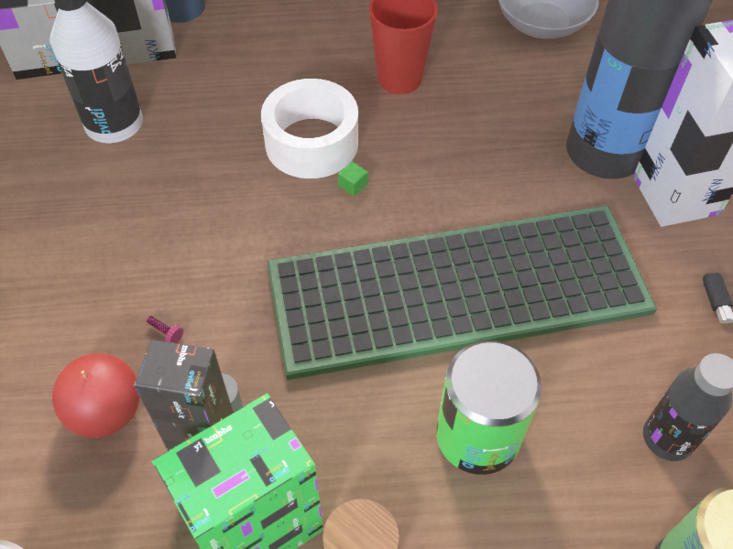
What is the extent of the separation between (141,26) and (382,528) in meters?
0.636

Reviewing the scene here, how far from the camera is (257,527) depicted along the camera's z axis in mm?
585

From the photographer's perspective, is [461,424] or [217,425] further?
[461,424]

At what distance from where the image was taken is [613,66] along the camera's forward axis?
0.786m

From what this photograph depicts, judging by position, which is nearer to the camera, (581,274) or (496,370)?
(496,370)

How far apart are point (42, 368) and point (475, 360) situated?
0.403m

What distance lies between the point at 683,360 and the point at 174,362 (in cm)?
47.6

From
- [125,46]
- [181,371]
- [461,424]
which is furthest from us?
[125,46]

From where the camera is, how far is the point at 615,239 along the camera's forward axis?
2.740 feet

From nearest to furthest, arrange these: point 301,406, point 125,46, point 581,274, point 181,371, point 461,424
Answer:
point 181,371, point 461,424, point 301,406, point 581,274, point 125,46

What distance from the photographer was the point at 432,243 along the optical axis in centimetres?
82.7

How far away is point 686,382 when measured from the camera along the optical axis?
25.54 inches

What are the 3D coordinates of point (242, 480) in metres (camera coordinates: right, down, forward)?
(-0.083, 0.138, 0.552)

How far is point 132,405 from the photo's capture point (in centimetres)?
70.4

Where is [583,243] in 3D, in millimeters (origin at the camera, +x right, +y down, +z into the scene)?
(217, -31, 830)

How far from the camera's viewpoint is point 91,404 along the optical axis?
680mm

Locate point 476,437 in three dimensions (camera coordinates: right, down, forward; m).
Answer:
(0.086, 0.128, 0.646)

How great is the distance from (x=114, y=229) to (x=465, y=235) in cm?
36.2

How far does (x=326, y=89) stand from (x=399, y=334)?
0.302 m

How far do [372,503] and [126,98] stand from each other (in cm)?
51.4

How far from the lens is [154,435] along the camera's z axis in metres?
0.730

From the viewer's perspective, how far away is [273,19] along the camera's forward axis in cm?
104.3

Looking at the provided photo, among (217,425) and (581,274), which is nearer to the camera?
(217,425)
